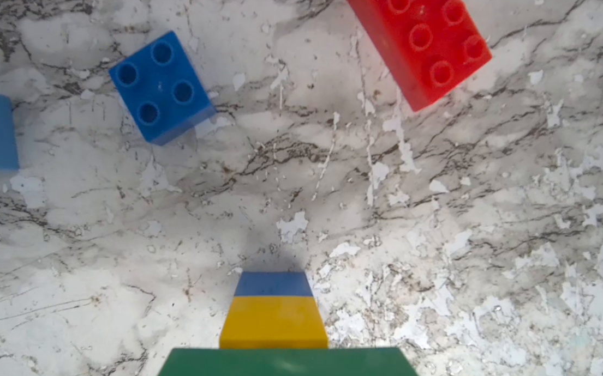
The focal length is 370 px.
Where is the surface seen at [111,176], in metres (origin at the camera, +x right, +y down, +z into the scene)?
(-0.091, -0.004, 0.170)

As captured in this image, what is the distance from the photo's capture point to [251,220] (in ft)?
0.58

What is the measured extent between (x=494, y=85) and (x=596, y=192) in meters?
0.07

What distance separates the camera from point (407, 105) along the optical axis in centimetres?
18.1

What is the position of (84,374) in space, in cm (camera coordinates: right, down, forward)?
(-10.9, 8.8, 16.9)

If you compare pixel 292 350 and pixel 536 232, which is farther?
pixel 536 232

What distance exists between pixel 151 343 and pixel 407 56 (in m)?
0.17

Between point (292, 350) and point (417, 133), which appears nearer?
point (292, 350)

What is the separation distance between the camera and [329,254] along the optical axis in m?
0.18

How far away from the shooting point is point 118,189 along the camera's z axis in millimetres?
170

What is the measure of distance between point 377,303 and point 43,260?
165 mm

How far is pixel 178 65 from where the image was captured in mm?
152

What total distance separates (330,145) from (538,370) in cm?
15.3

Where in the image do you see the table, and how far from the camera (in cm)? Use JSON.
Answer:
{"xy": [544, 232], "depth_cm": 18.8}

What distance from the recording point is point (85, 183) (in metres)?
0.17

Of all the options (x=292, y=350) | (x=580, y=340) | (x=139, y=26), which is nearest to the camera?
(x=292, y=350)

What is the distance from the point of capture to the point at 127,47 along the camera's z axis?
0.558 feet

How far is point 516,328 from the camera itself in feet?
0.62
